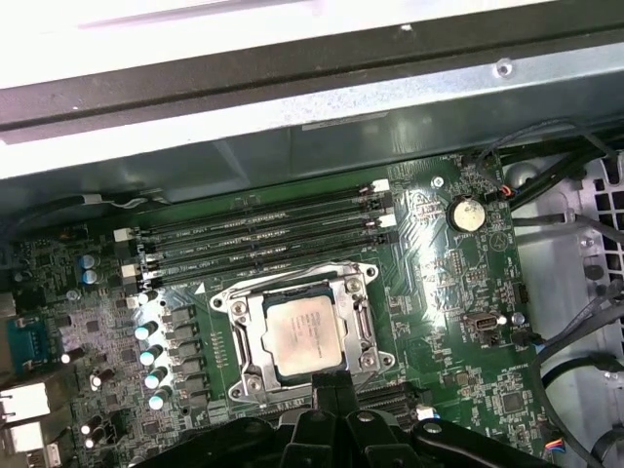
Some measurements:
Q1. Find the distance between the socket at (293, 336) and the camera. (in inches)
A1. 8.9 inches.

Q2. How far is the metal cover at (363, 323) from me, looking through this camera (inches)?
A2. 9.1 inches.

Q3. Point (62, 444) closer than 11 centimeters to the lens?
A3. No.

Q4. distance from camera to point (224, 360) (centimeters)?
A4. 23.2 centimeters.

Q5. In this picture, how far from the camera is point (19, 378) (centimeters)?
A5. 20.7 centimeters.

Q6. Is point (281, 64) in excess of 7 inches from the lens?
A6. No.

